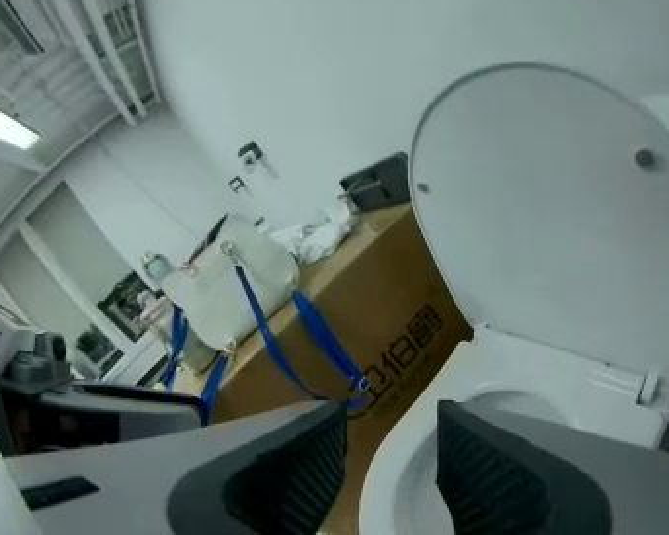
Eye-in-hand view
<question>How far from the camera would you say the surface at x=640, y=278 is? (in mm) Reply in plain English.</question>
<answer>Somewhere near 194 millimetres.</answer>
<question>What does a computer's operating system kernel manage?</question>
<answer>It manages hardware resources such as memory, the processor and devices on behalf of running programs.</answer>
<question>In this picture, how far from the camera is the cardboard box located at x=385, y=311? (in mm) Reply in plain English.</question>
<answer>571 millimetres from the camera.</answer>
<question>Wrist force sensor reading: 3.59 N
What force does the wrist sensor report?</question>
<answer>3.59 N</answer>
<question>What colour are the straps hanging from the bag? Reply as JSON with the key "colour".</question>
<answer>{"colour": "blue"}</answer>
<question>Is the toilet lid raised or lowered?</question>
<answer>Raised</answer>
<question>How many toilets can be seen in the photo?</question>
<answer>One</answer>
